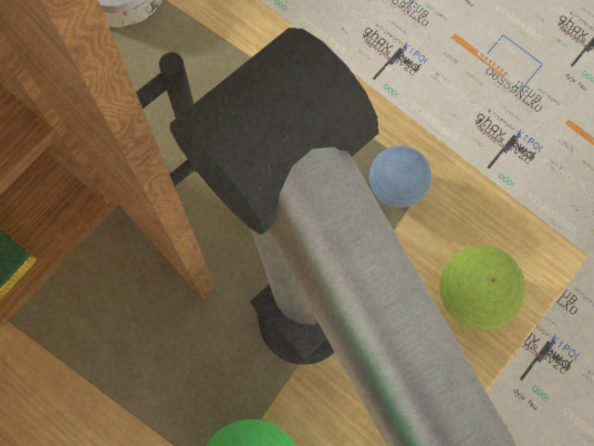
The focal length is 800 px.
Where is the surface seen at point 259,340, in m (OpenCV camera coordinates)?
(-0.031, 0.097, 0.664)

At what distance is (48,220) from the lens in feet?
2.202

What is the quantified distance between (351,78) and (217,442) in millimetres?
303

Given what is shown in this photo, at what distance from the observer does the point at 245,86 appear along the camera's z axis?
302 mm

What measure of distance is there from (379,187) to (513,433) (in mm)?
870

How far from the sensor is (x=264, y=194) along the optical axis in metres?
0.298

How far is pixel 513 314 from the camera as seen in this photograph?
63.1cm

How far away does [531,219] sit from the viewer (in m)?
0.697

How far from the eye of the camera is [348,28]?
5.123 feet

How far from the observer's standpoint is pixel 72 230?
670 millimetres

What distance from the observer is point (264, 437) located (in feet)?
1.691

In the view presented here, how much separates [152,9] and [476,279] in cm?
37.4

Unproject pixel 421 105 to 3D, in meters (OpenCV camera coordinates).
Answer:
(0.239, -0.224, 1.525)

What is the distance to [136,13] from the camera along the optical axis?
71.4 centimetres

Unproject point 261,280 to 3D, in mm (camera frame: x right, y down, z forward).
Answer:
(-30, 48, 677)
